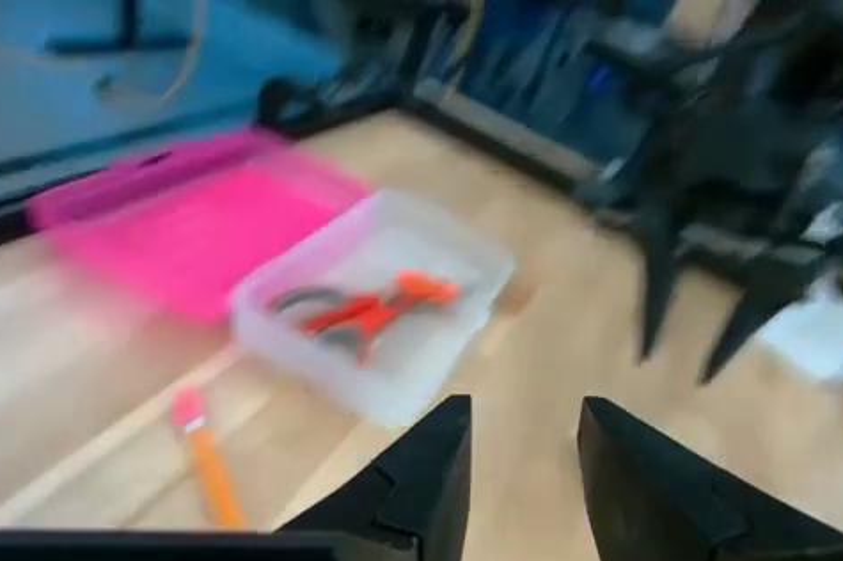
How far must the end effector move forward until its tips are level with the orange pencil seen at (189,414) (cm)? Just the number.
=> 17.9
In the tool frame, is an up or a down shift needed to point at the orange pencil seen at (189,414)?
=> down
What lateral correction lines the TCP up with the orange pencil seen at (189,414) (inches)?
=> 6.6 to the left
